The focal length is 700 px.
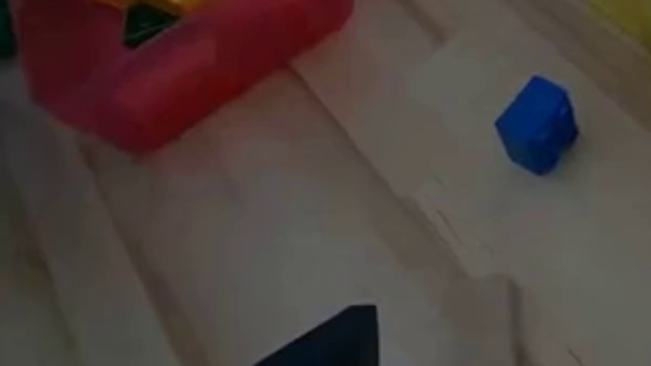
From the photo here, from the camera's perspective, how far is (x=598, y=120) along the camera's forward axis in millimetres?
329

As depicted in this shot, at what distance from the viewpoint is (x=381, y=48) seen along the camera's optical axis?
41.4 centimetres

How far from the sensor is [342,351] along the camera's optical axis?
0.087m

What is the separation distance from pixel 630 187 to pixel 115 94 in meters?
0.279

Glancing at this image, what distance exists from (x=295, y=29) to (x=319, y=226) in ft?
0.410

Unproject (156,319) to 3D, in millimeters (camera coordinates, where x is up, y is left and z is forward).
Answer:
(-72, 86, 391)

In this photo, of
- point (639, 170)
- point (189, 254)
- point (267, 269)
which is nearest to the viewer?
point (639, 170)

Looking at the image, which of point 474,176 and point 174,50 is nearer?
point 474,176

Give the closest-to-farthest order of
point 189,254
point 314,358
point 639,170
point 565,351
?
point 314,358, point 565,351, point 639,170, point 189,254

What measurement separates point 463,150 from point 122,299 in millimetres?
203

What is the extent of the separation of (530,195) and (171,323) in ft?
0.647

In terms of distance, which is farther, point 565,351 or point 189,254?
point 189,254

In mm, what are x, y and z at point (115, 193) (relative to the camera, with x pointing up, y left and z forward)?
(-7, 122, 452)

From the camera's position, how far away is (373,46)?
418mm

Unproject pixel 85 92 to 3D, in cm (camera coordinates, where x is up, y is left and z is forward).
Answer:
(4.8, 12.5, 41.0)

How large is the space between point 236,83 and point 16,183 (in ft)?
0.551

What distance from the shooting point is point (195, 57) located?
417 millimetres

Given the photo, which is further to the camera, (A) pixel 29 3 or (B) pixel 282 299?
(A) pixel 29 3

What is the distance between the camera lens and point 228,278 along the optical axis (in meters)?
0.383

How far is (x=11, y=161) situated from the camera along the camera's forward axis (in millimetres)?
513

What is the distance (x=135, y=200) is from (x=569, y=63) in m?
0.262

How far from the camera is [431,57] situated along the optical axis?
15.55 inches

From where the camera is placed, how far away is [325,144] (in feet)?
1.306
